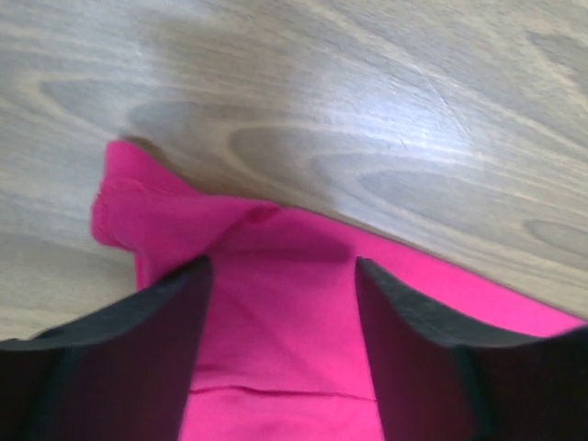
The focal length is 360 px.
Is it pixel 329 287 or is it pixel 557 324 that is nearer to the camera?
pixel 329 287

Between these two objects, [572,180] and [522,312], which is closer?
[572,180]

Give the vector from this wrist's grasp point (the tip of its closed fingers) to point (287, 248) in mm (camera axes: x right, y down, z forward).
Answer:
(2, -6, 6)

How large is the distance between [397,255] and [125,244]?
0.383 feet

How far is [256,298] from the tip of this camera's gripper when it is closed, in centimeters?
2.3

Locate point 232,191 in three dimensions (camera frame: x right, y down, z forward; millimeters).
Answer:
(-26, -14, 145)

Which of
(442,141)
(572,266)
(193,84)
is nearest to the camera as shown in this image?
(193,84)

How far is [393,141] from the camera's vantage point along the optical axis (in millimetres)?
150

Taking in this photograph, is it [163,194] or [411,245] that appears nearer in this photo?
[163,194]

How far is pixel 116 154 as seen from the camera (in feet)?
0.405

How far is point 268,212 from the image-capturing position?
0.145 m

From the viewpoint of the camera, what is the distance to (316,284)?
16.5 cm

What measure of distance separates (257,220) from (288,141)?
34 mm

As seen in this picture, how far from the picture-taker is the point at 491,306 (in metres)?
0.196

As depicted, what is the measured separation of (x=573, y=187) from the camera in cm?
17.9

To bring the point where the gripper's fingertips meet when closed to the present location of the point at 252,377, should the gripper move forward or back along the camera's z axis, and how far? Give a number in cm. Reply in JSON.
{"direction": "forward", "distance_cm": 2.2}

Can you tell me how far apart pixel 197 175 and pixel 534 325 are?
8.15 inches

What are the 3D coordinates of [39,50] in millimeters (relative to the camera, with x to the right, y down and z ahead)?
(-82, -56, 114)

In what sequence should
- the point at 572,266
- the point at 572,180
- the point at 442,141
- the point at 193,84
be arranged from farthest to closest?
the point at 572,266 > the point at 572,180 > the point at 442,141 > the point at 193,84

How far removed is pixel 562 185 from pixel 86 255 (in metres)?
0.221

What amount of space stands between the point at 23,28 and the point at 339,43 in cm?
10.3

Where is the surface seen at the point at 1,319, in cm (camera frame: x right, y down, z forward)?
(-12.1, 3.8, 14.6)

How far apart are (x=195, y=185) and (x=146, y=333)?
70 millimetres

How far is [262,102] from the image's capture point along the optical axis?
0.133m

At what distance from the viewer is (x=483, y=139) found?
0.158 metres

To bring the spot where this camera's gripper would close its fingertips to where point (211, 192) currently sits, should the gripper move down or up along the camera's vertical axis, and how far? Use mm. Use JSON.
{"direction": "up", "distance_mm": 29}

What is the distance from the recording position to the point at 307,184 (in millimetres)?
150
